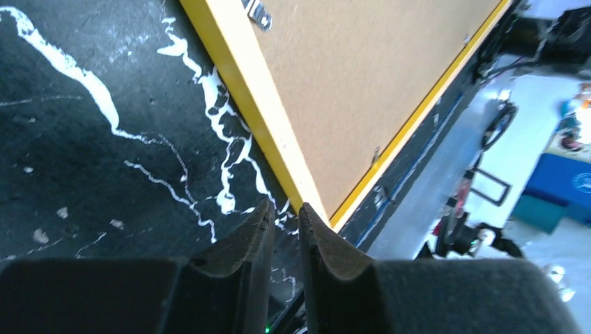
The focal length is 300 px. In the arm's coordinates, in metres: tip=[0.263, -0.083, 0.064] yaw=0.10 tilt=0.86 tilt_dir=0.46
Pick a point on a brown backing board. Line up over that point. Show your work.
Brown backing board: pixel (359, 55)
Going straight down, the gripper lands at: (225, 168)
Error right in the picture ≈ 0.114 m
Error up in the picture ≈ 0.045 m
Picture right, in the arm's axes = (cos(yaw), sin(yaw)) = (cos(0.10), sin(0.10)) = (0.995, 0.100)
Picture up, in the arm's axes = (-sin(yaw), cos(yaw)) = (-0.100, 0.995)
Move = error right * picture right + error up * picture up = 0.114 * (0.995, 0.100) + 0.045 * (-0.100, 0.995) = (0.109, 0.056) m
Target = tip + move = (0.263, -0.083) + (0.109, 0.056) = (0.372, -0.027) m
Distance to move = sqrt(0.109^2 + 0.056^2) = 0.123 m
Lined up to begin with (within 0.02 m)? 0.123 >= 0.02, so no
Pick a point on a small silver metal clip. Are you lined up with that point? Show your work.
Small silver metal clip: pixel (257, 13)
Going straight down, the gripper lands at: (225, 168)
Error right in the picture ≈ 0.022 m
Error up in the picture ≈ 0.080 m
Picture right, in the arm's axes = (cos(yaw), sin(yaw)) = (cos(0.10), sin(0.10)) = (0.995, 0.100)
Picture up, in the arm's axes = (-sin(yaw), cos(yaw)) = (-0.100, 0.995)
Move = error right * picture right + error up * picture up = 0.022 * (0.995, 0.100) + 0.080 * (-0.100, 0.995) = (0.014, 0.082) m
Target = tip + move = (0.263, -0.083) + (0.014, 0.082) = (0.277, -0.001) m
Distance to move = sqrt(0.014^2 + 0.082^2) = 0.083 m
Lined up (within 0.02 m)? 0.083 >= 0.02, so no
